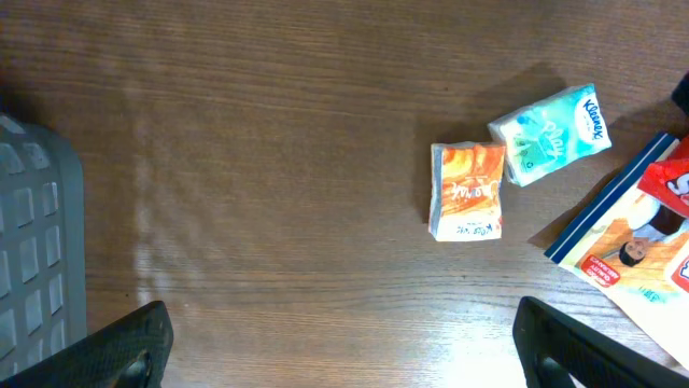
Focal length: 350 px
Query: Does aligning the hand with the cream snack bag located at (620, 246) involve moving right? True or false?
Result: true
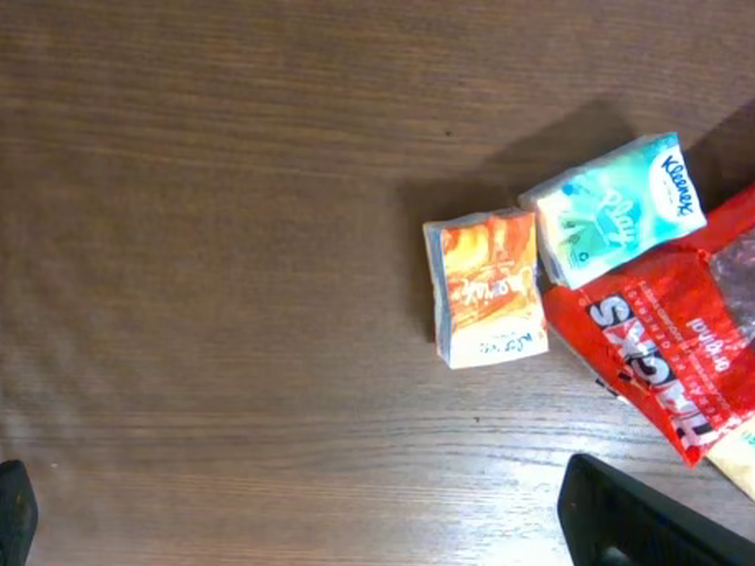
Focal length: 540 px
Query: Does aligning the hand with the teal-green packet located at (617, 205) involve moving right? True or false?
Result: true
